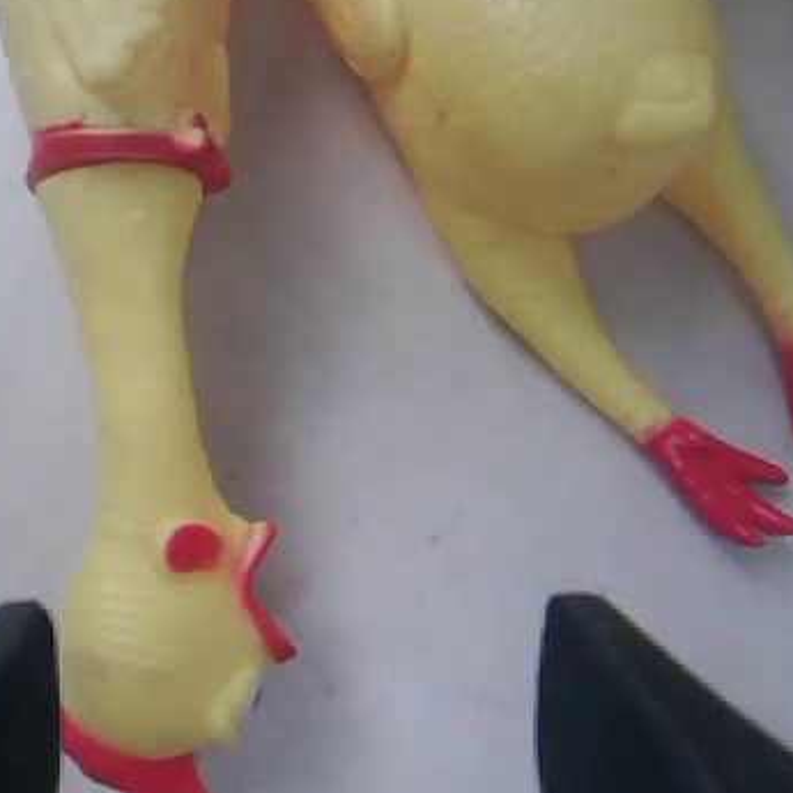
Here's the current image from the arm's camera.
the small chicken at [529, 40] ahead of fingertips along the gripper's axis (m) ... 0.179
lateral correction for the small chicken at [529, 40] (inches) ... right by 2.2
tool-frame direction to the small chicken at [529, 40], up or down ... up
